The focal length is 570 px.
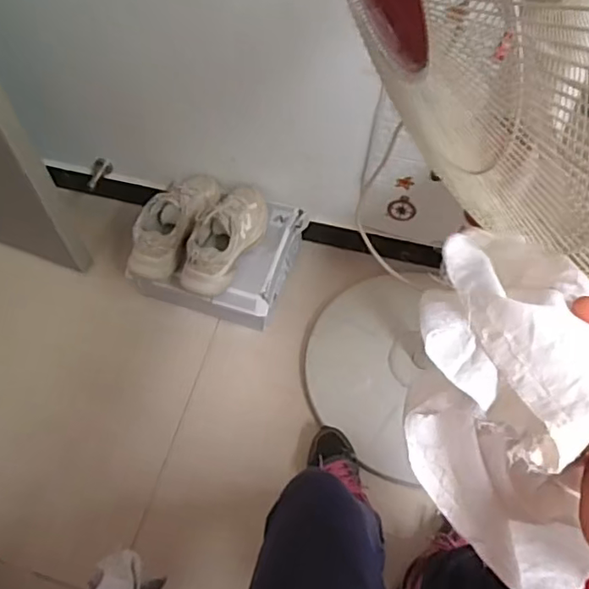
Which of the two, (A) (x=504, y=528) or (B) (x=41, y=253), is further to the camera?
(B) (x=41, y=253)

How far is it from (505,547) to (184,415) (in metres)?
0.82

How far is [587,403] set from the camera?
0.26 m

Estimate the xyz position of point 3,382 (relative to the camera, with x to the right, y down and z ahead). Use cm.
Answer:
(-60.6, 18.2, 115.7)

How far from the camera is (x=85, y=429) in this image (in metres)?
1.27

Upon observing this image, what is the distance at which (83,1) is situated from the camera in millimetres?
1119

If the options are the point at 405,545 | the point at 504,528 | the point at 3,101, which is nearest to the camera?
the point at 504,528

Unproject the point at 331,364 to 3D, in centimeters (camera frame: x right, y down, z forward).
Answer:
(6.8, 13.3, 109.4)

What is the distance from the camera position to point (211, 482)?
3.466 feet

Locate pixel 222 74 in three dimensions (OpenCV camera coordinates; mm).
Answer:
(-181, -551, 1395)

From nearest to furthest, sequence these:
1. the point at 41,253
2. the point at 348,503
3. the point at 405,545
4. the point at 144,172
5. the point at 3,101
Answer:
the point at 348,503 < the point at 3,101 < the point at 405,545 < the point at 41,253 < the point at 144,172

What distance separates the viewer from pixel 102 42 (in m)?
1.18

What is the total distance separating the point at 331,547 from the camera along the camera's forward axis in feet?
1.72

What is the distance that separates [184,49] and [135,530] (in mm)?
1048

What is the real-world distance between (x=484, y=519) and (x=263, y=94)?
131.3 centimetres

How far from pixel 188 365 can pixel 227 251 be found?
0.25 m

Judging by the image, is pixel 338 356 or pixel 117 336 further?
pixel 117 336

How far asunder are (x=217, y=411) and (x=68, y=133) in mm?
674

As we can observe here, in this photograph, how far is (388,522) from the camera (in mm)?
1007

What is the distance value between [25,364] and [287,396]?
0.54 m

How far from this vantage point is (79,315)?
117.1 centimetres

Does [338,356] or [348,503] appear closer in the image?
[348,503]

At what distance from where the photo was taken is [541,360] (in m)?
0.28
